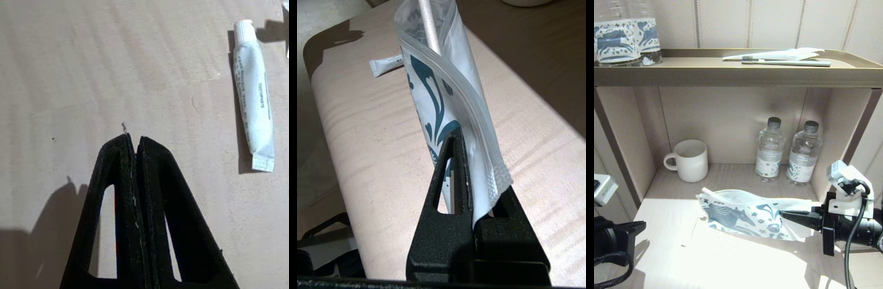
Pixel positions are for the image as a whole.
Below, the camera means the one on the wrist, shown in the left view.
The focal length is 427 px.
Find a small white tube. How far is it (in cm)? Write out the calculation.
Position in the image: (253, 99)
Opposite edges: (240, 20), (266, 172)
Size in the image = √((266 - 240)² + (172 - 20)²) = 154 px
Actual size ≈ 7.6 cm
Depth = focal length × actual size / size in the image = 427 × 7.6 / 154 = 21.1 cm
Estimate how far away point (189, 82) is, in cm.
20.5
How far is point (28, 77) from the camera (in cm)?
19.3
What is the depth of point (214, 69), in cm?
20.8
